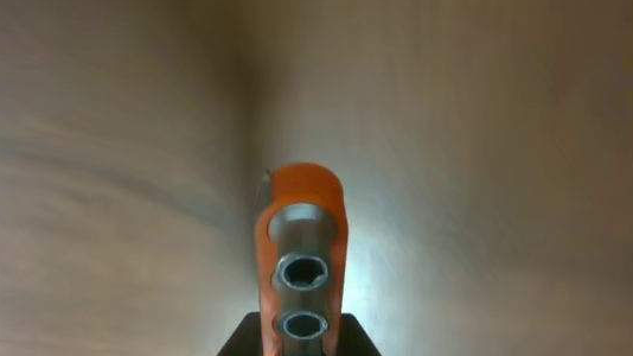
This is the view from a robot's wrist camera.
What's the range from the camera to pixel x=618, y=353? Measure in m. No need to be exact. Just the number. 0.21
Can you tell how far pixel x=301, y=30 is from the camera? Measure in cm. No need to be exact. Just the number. 13
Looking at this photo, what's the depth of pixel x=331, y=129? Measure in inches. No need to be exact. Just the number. 6
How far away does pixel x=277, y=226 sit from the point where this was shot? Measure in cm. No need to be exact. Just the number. 7
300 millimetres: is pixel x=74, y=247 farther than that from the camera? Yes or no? No.
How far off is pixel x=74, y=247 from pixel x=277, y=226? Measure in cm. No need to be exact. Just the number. 12
